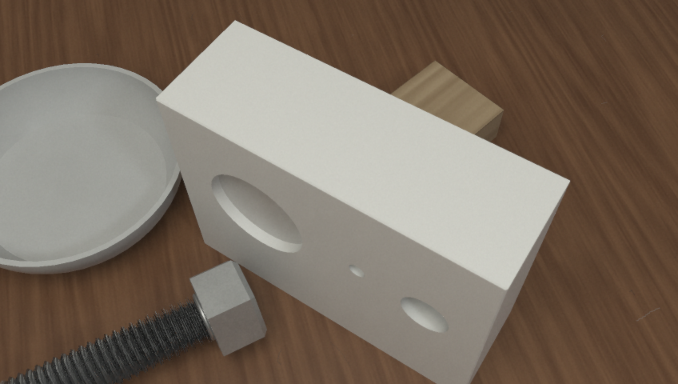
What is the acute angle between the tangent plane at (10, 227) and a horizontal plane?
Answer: 0°
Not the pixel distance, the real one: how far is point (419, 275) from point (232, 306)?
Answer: 3 inches
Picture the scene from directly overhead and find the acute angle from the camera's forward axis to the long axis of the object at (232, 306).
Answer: 64°
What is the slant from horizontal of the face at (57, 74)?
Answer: 83°
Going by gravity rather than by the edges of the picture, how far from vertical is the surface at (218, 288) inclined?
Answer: 90°
